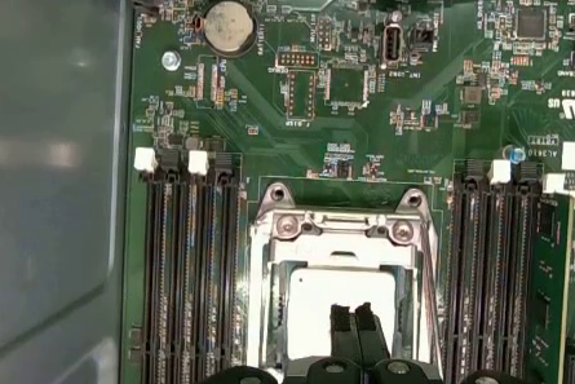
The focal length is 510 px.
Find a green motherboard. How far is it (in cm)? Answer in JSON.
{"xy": [343, 69], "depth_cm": 21.2}
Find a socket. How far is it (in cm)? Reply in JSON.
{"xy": [343, 225], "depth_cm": 20.8}
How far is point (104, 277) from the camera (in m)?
0.201
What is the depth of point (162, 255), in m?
0.211
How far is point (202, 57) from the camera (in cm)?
21.2
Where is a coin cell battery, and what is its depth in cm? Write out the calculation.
Pixel: (228, 27)
Edge pixels: (216, 3), (242, 55)
Size in the image = √((242 − 216)² + (55 − 3)²) = 58 px
Physical size ≈ 2.3 cm
Depth = focal length × physical size ÷ size in the image = 510 × 2.3 ÷ 58 = 20.2 cm
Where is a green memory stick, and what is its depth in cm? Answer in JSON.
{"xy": [549, 287], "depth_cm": 19.1}
